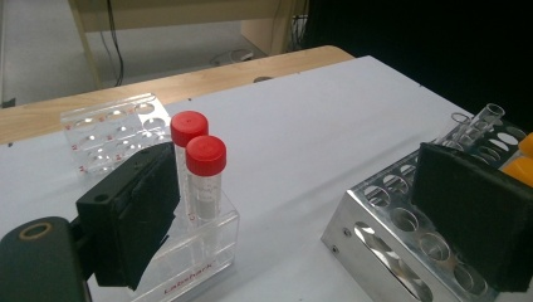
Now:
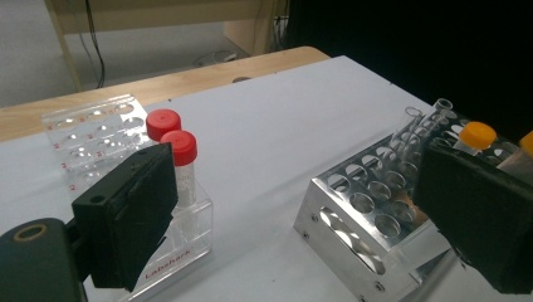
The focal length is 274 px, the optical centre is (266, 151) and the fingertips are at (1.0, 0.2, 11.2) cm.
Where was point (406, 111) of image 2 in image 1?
[452, 117]
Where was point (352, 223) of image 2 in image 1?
[393, 242]
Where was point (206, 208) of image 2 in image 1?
[232, 220]
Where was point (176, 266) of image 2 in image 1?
[196, 280]
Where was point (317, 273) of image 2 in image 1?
[348, 293]
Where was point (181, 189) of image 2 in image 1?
[207, 200]
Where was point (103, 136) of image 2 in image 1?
[122, 137]
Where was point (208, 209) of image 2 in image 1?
[233, 222]
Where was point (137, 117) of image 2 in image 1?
[158, 118]
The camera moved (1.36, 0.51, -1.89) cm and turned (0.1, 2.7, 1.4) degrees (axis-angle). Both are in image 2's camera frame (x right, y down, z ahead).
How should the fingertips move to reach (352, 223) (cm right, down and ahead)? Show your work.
In image 1: (393, 242)
Lens distortion: small
With the camera's turn undone = (393, 242) rotated by (-0.1, -2.7, -1.4) degrees = (380, 238)
Shift in x = 380 - 352 = 28 px
Pixels from centre = 380 - 266 = 114 px
Depth = (focal length * move right - pixels from centre * move ahead) / shift = (274 * 1.36 - 114 * (-1.89)) / 28 = (372.64 - (-215.46)) / 28 = 588.1 / 28 = 21.0 cm
Right of the camera = (x - centre x) * depth / focal length = (352 - 266) * 21.0 / 274 = 6.6 cm
Down from the camera = (y - centre y) * depth / focal length = (223 - 151) * 21.0 / 274 = 5.5 cm
From the fingertips = (right, down, depth) - fingertips = (6.6, 5.5, 21.0) - (1.0, 0.2, 11.2) = (5.6, 5.3, 9.8) cm
Between the fingers? no
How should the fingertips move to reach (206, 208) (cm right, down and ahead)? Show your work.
In image 1: (232, 220)
Lens distortion: small
With the camera's turn undone = (232, 220) rotated by (-0.1, -2.7, -1.4) degrees = (221, 222)
Shift in x = 221 - 206 = 15 px
Pixels from centre = 221 - 266 = -45 px
Depth = (focal length * move right - pixels from centre * move ahead) / shift = (274 * 1.36 - (-45) * (-1.89)) / 15 = (372.64 - 85.05) / 15 = 287.59 / 15 = 19.2 cm
Right of the camera = (x - centre x) * depth / focal length = (206 - 266) * 19.2 / 274 = -4.2 cm
Down from the camera = (y - centre y) * depth / focal length = (208 - 151) * 19.2 / 274 = 4.0 cm
From the fingertips = (right, down, depth) - fingertips = (-4.2, 4.0, 19.2) - (1.0, 0.2, 11.2) = (-5.2, 3.8, 8.0) cm
Between the fingers? no
